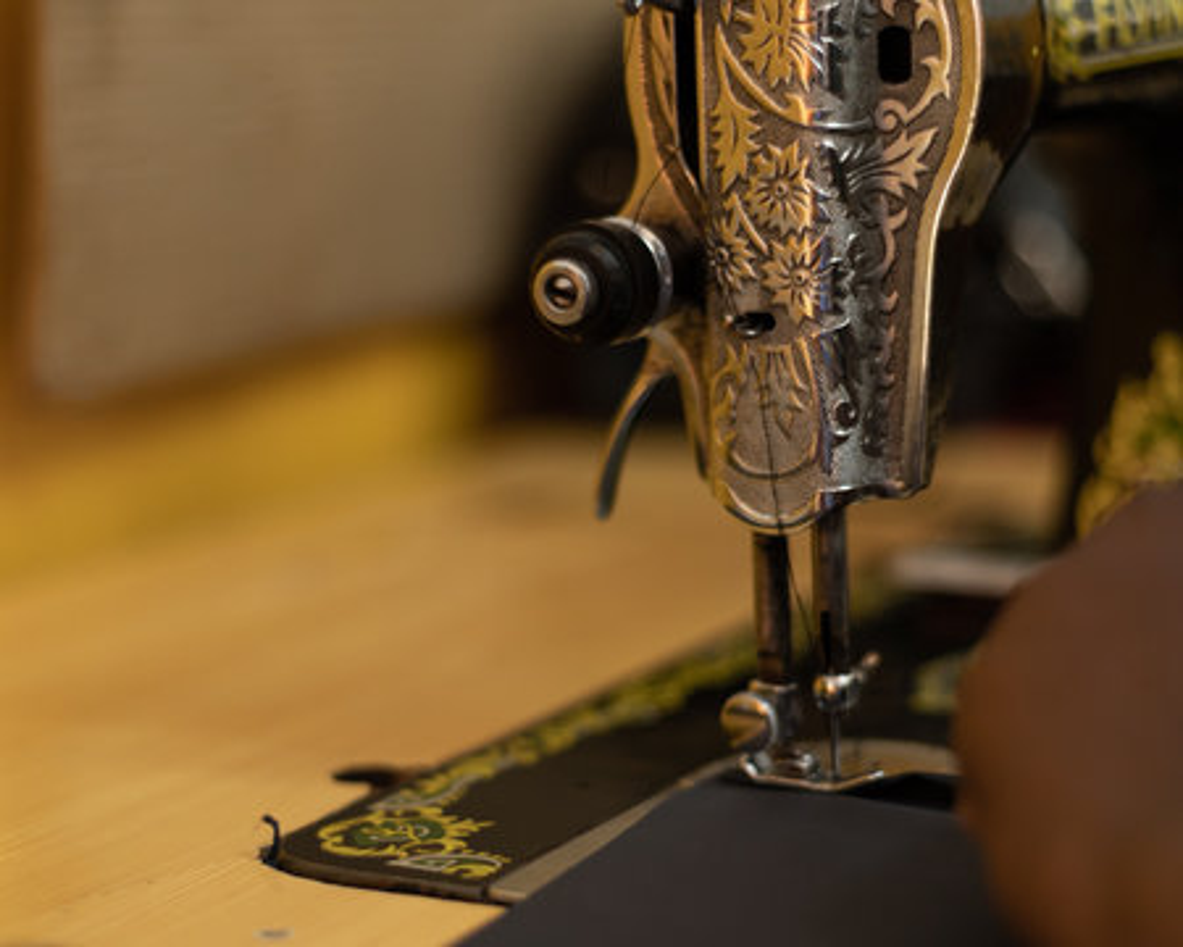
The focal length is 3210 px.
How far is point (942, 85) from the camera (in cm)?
57.7
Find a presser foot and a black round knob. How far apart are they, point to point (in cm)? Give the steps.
Presser foot: at (850, 764), depth ~ 61.4 cm
Black round knob: at (600, 282), depth ~ 56.7 cm
Gap in the image plane ~ 10.1 cm
Depth gap = 61.4 - 56.7 = 4.7 cm
Total distance = sqrt(gap in the image plane**2 + depth gap**2) = sqrt(10.1**2 + 4.7**2) = 11.1 cm
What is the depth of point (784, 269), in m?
0.576
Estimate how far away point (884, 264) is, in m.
0.580
